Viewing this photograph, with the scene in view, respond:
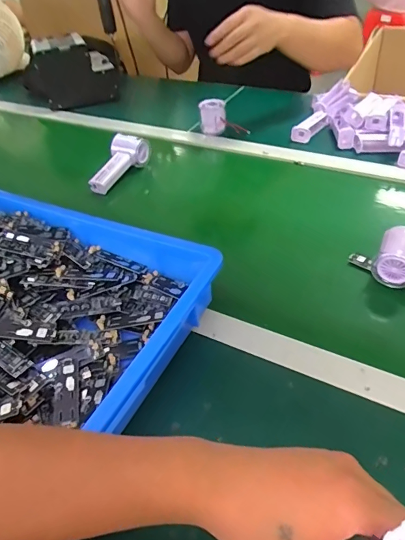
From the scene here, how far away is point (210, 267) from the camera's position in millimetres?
480

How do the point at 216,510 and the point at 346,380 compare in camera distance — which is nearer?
the point at 216,510

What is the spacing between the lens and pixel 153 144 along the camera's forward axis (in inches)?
51.71

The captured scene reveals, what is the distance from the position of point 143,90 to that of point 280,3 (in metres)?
0.43

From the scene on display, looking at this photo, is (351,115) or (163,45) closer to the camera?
(351,115)

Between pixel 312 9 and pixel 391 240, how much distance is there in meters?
0.84

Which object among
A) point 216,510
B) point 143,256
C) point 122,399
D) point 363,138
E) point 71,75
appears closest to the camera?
point 216,510

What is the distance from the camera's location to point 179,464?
0.27m

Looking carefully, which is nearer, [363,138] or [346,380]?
[346,380]

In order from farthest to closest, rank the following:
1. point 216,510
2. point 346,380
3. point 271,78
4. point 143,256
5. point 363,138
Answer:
point 271,78
point 363,138
point 143,256
point 346,380
point 216,510

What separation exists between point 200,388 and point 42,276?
25.8 cm

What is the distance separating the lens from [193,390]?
1.487 feet

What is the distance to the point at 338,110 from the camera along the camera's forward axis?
898 mm

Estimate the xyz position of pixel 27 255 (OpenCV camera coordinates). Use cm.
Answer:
(-23.4, -2.0, 56.4)

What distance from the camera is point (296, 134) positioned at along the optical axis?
853 millimetres

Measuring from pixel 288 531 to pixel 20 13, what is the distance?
162.7 centimetres

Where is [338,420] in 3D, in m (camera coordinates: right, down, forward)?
(0.134, 0.149, 0.418)

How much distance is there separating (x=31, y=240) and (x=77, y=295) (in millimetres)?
125

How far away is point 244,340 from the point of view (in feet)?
1.63

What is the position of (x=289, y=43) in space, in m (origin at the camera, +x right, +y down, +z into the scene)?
(0.176, -0.457, 0.853)

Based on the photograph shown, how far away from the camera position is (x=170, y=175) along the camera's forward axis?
1.44 meters

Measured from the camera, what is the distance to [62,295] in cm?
53.3

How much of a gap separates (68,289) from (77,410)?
16.7 centimetres
